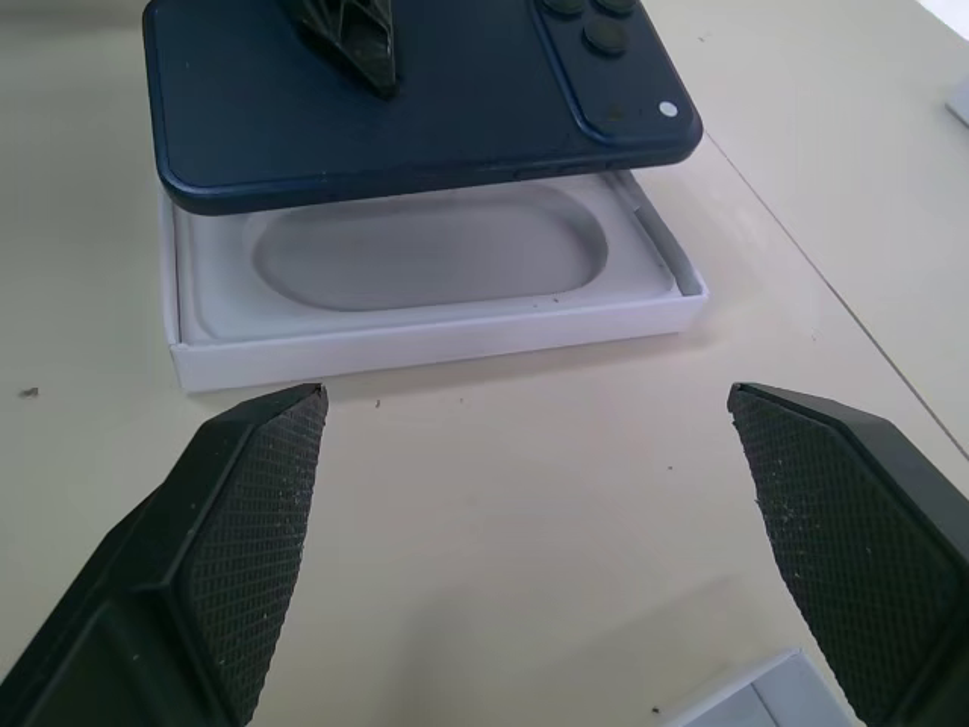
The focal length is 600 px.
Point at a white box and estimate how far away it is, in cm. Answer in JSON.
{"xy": [438, 326], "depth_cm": 19.1}
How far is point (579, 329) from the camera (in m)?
0.21
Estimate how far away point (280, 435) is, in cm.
8.2
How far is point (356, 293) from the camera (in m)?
0.21
